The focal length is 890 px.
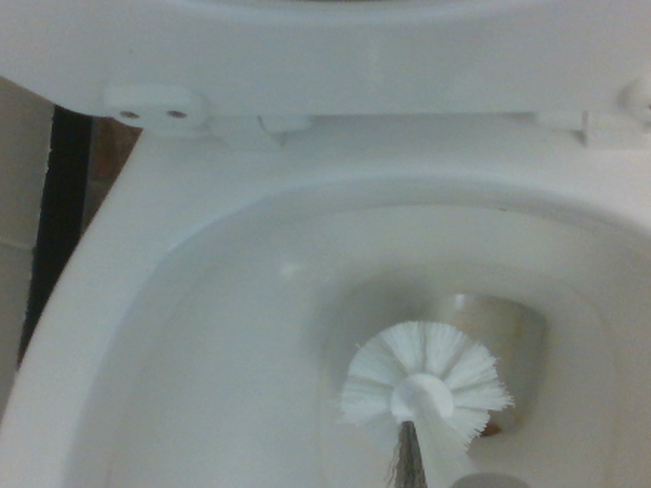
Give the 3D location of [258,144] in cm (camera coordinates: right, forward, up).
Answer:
(-2.8, 37.5, 4.2)

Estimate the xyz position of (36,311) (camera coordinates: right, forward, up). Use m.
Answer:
(-0.259, 0.797, -0.060)

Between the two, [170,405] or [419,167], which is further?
[170,405]

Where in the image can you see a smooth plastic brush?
[426, 397]

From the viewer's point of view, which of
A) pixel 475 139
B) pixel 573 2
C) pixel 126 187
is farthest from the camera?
pixel 126 187

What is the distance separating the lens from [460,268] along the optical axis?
525 millimetres

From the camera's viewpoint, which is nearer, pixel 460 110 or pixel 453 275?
pixel 460 110

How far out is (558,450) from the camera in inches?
20.65

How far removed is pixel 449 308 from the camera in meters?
0.59

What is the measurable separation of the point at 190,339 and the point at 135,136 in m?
0.49

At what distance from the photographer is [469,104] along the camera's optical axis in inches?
12.27

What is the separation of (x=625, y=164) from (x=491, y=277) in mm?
206

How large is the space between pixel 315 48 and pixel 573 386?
322 millimetres

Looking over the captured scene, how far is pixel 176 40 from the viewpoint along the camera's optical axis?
0.949 ft

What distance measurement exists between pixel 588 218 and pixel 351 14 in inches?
5.56

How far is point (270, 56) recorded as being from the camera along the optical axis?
0.960 feet

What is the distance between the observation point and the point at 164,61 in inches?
12.00

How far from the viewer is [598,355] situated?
0.51 meters
